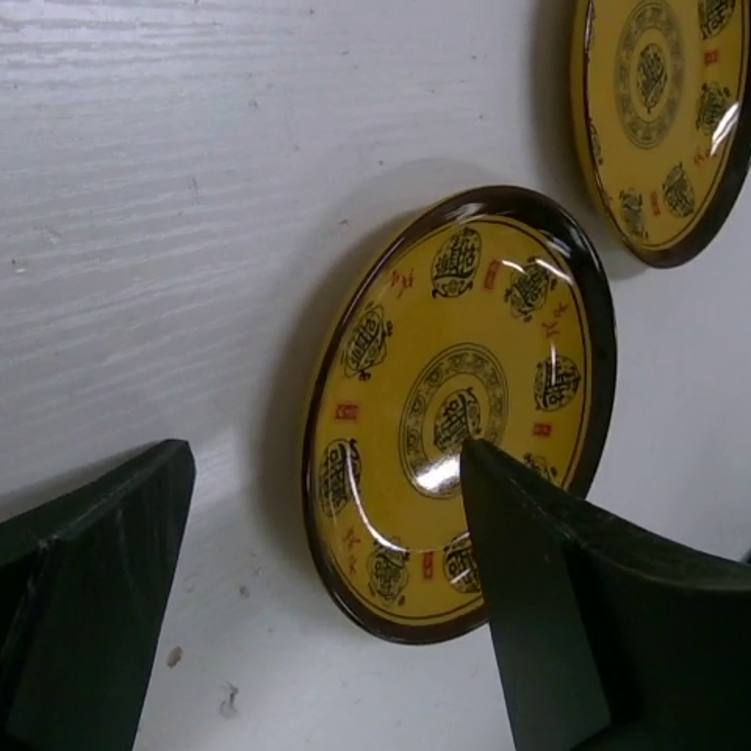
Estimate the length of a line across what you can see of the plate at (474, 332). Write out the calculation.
Physical size ~ 14.7 cm
Edges: (384, 638), (532, 192)
Apparent size = sqrt((532 - 384)**2 + (638 - 192)**2) = 470 px
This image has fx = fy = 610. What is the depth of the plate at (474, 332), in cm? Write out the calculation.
Distance from the camera = focal length * physical size / apparent size = 610 * 14.7 / 470 = 19.1 cm
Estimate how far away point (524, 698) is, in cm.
10.2
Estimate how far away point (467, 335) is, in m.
0.205
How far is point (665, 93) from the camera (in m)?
0.253
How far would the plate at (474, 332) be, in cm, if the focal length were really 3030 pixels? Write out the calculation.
Distance from the camera = focal length * physical size / apparent size = 3030 * 14.7 / 470 = 94.8 cm
